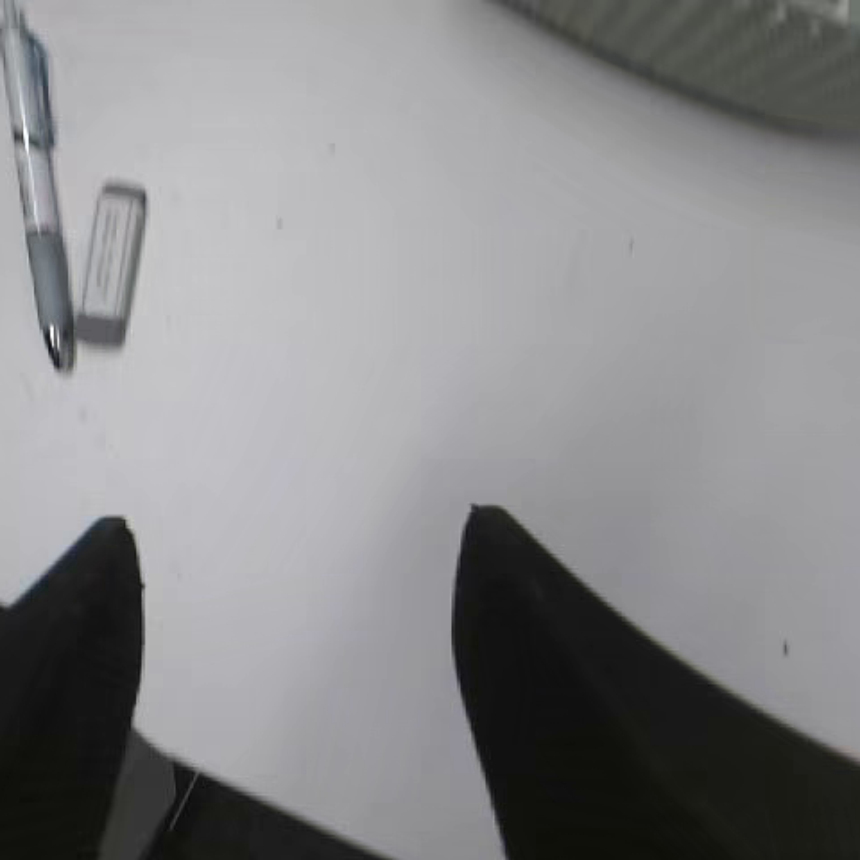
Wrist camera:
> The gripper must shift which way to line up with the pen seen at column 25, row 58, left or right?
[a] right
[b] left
[b]
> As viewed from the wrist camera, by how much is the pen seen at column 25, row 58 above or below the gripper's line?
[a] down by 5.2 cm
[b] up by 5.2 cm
[b]
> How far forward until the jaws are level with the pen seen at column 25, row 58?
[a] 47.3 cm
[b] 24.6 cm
[b]
